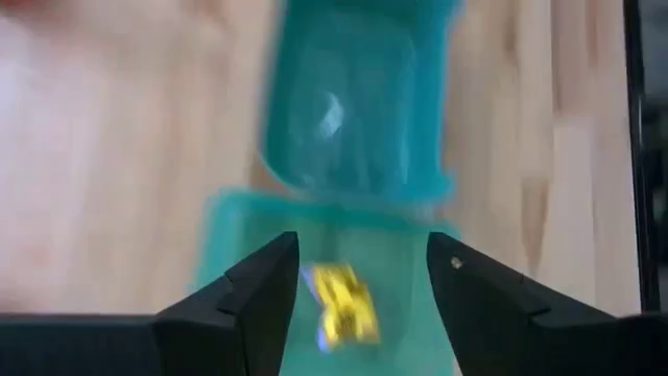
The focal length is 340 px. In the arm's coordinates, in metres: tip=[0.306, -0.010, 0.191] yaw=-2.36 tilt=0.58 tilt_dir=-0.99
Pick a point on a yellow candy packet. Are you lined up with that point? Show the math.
Yellow candy packet: at (339, 303)
Where the gripper would land: (321, 260)
Gap right in the picture ~ 0.013 m
Gap up in the picture ~ -0.034 m
Picture right, in the arm's axes = (cos(yaw), sin(yaw)) = (cos(-2.36), sin(-2.36)) = (-0.710, -0.704)
Picture up, in the arm's axes = (-sin(yaw), cos(yaw)) = (0.704, -0.710)
Move = gap right * picture right + gap up * picture up = 0.013 * (-0.710, -0.704) + (-0.034) * (0.704, -0.710) = (-0.033, 0.015) m
Target = tip + move = (0.306, -0.010) + (-0.033, 0.015) = (0.273, 0.005) m
Distance to move = sqrt((-0.033)**2 + 0.015**2) = 0.036 m
Lined up (within 0.02 m)? 0.036 >= 0.02, so no
